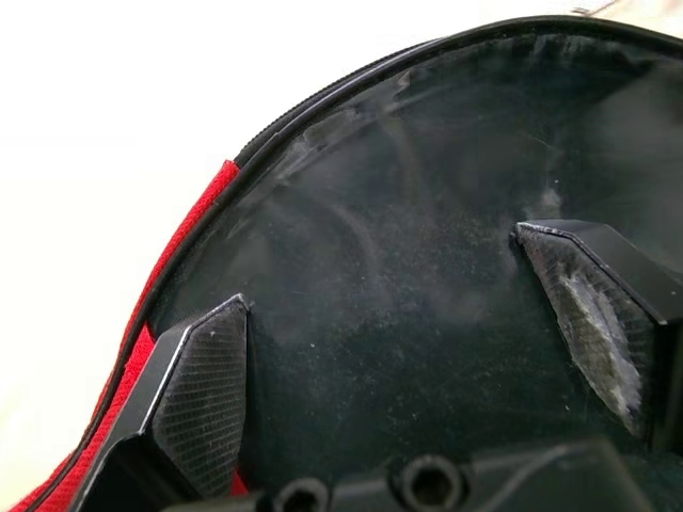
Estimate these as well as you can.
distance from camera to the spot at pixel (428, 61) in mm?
121
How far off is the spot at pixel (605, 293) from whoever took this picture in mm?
67
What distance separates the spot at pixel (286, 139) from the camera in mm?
116
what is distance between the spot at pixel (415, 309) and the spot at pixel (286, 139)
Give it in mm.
58
